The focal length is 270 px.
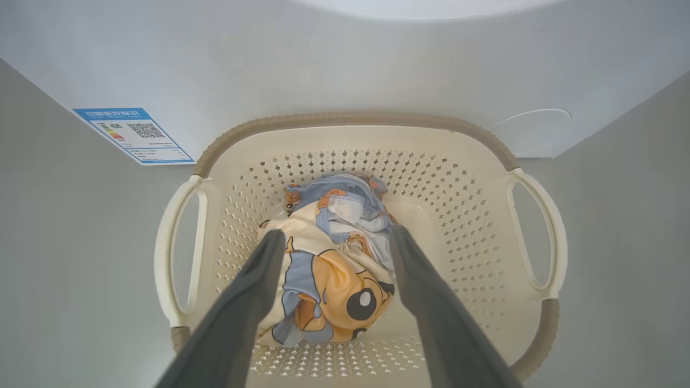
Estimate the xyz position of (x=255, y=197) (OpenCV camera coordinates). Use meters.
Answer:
(-0.085, 0.010, 0.256)

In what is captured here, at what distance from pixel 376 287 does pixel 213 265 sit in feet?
0.45

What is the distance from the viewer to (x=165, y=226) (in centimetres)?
17.2

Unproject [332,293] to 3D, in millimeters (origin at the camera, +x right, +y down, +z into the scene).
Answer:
(-9, 86, 212)

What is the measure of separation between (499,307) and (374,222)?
0.407 ft

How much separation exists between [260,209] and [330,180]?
0.08 m

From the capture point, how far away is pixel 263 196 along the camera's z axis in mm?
263

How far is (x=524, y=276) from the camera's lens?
19.9cm

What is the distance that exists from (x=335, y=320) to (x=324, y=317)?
1.2cm

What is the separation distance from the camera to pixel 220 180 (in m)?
0.22

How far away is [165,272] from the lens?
0.16 meters

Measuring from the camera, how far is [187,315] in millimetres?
170

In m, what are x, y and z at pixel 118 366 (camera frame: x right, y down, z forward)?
(-0.224, 0.179, 0.251)

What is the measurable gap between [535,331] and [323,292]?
0.500 ft

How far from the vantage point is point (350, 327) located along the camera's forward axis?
0.760 ft

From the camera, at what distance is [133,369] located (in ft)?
0.83

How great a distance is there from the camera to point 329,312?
218 millimetres
